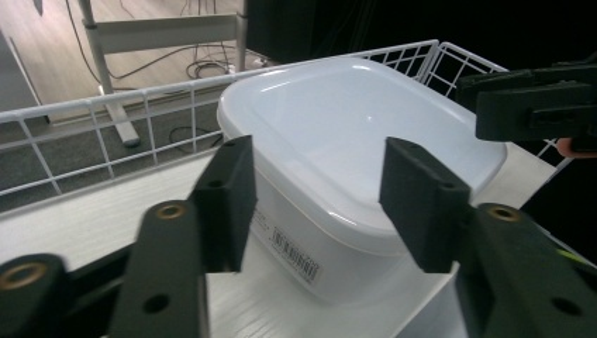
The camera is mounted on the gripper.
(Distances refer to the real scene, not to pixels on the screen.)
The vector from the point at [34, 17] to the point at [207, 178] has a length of 270cm.
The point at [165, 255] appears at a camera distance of 6cm.
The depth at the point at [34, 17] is 196cm.
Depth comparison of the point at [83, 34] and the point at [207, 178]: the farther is the point at [83, 34].
